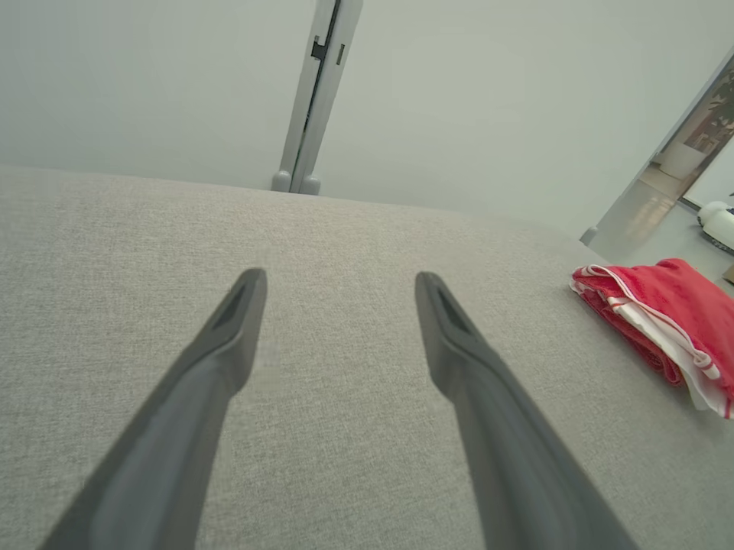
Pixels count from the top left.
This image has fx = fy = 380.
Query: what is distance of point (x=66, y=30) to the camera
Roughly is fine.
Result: 48 centimeters
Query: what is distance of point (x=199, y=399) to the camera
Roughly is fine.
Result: 7 centimeters
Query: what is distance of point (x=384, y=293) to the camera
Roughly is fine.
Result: 33 centimeters
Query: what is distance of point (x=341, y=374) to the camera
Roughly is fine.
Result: 25 centimeters
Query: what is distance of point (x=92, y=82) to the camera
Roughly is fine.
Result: 54 centimeters
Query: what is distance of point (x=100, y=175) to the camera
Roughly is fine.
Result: 34 centimeters
